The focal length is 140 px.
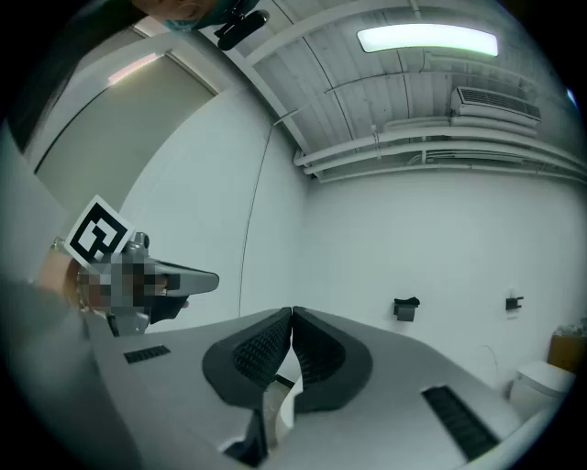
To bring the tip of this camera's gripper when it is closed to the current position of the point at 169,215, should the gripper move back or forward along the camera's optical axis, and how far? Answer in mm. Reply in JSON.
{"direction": "forward", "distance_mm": 473}

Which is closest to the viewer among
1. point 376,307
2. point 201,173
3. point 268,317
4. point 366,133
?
point 268,317

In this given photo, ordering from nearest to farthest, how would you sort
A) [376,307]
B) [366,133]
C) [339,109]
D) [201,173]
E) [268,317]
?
[268,317] → [201,173] → [376,307] → [339,109] → [366,133]

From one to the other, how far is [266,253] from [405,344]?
3.947ft

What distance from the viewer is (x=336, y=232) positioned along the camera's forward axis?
1.524 meters

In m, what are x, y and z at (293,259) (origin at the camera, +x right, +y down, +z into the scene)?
(-0.001, 0.269, 1.585)

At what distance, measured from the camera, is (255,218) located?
3.638ft

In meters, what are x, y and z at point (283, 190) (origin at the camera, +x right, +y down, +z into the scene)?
(-0.112, -0.501, 1.472)

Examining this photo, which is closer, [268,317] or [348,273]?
[268,317]

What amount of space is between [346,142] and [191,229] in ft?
5.227

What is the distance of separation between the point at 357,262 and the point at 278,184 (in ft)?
3.679

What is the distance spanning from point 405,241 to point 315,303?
1.069 metres

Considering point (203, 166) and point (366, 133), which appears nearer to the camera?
point (203, 166)

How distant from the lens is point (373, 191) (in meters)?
1.462

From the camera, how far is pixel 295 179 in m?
1.710

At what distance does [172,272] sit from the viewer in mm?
127

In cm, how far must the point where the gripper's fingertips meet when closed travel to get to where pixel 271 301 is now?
125.9

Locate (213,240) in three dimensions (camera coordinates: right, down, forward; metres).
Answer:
(-0.508, 0.025, 0.799)

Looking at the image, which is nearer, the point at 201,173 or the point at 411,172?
the point at 201,173

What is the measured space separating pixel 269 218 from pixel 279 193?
1.060ft

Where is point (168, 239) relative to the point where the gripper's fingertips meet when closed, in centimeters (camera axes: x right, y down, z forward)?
(-64.6, -3.8, 46.7)

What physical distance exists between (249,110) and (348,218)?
5.020 feet

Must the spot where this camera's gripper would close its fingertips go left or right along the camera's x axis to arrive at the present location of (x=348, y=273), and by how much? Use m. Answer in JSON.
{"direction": "right", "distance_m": 0.542}

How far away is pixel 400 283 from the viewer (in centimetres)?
98.7

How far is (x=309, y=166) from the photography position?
169.7 cm

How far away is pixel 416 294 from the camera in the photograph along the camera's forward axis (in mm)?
874

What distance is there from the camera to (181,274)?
0.136 meters
